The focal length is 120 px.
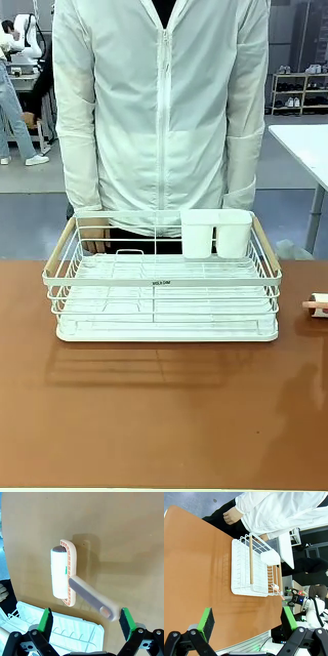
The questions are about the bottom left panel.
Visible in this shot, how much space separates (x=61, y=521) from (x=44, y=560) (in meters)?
0.108

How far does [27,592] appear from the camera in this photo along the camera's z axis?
0.380m

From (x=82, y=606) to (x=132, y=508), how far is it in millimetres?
253

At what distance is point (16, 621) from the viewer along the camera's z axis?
1.072ft

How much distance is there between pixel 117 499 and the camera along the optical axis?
185 millimetres

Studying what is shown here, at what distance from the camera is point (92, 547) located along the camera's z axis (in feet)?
0.790

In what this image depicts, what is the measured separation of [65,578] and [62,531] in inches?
4.11

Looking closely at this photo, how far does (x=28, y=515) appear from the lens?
10.26 inches

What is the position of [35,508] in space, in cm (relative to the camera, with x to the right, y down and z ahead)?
(-11.2, -15.4, 24.7)

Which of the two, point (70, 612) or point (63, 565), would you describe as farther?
point (70, 612)

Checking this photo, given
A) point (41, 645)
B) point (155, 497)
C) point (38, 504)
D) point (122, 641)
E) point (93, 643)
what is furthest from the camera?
point (122, 641)

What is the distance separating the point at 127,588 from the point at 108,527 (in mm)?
132

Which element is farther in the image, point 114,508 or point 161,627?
point 161,627

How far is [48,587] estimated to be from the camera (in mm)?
332

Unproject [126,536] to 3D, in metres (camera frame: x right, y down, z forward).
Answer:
(0.080, -0.069, 0.208)

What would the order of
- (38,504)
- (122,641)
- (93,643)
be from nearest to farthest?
(38,504)
(93,643)
(122,641)

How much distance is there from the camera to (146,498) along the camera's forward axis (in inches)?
6.50

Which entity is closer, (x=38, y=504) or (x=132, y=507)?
(x=132, y=507)

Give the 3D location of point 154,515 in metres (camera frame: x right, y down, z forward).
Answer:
(0.124, -0.103, 0.172)

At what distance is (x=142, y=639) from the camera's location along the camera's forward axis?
7.9 cm

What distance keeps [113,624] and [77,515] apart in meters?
0.280

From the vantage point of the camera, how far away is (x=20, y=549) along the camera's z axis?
12.45 inches

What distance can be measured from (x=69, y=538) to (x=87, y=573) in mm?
86
